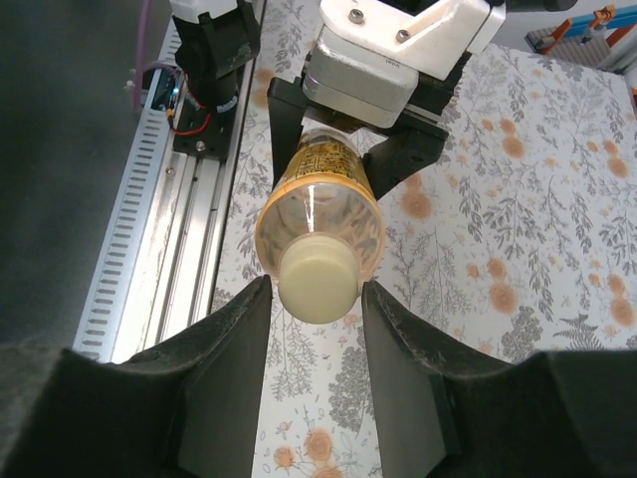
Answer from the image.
In 3D, how far are the fingertips from the pale yellow cap?
about 1.2 cm
